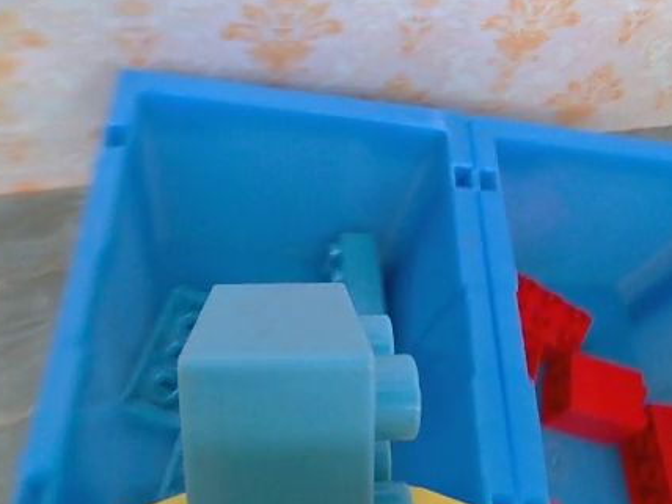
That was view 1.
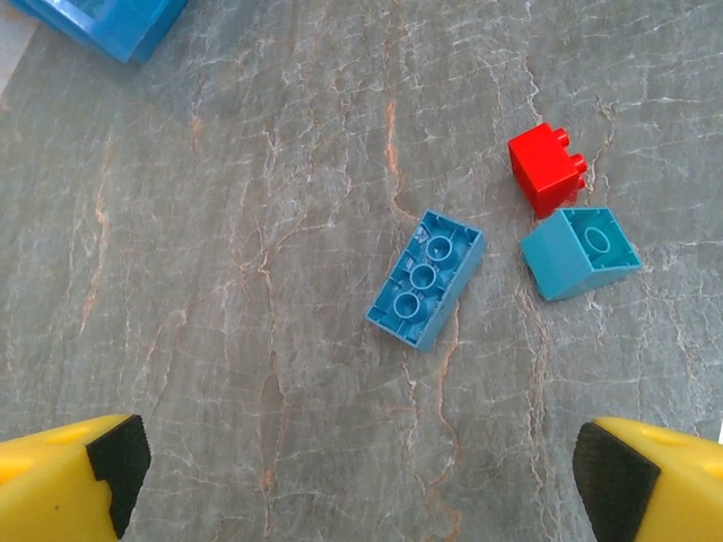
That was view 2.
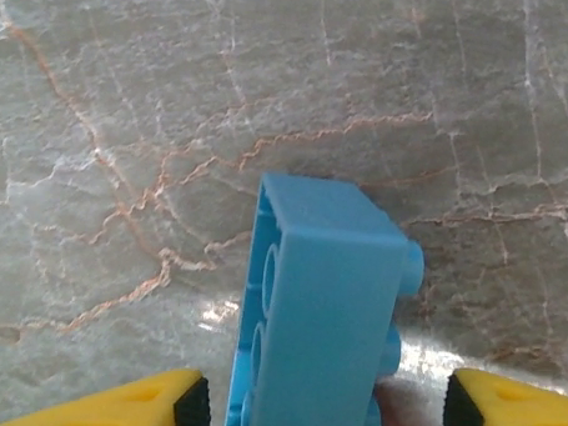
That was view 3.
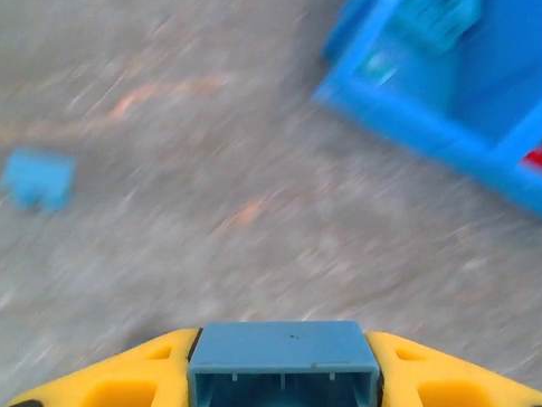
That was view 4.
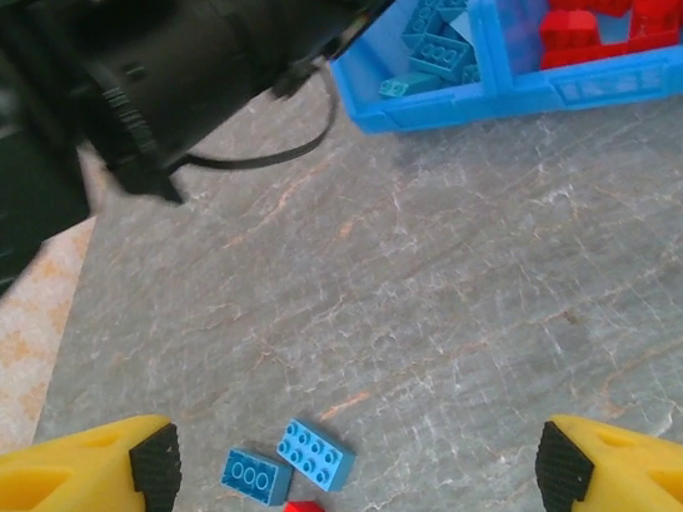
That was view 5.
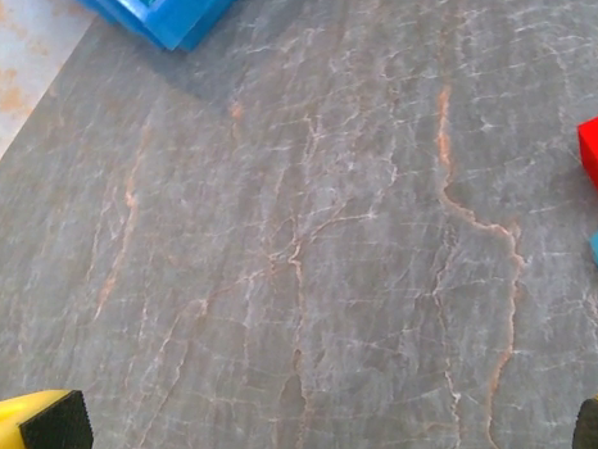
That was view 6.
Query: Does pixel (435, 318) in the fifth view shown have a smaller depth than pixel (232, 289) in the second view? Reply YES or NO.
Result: NO
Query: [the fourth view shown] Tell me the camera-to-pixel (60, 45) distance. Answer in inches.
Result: 11.6
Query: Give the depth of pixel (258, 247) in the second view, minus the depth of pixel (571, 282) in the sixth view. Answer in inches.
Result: 3.2
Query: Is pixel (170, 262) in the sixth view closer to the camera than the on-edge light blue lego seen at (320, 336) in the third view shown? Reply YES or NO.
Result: NO
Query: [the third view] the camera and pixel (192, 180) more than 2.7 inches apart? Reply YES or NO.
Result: YES
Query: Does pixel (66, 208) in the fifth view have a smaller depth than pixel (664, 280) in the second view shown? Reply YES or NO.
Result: YES
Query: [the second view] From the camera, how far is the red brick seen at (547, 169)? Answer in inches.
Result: 7.8
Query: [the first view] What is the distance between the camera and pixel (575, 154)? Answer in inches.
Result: 11.3
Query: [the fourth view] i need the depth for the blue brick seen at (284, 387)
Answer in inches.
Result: 2.9
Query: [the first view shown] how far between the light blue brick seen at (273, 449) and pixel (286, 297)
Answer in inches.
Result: 1.0
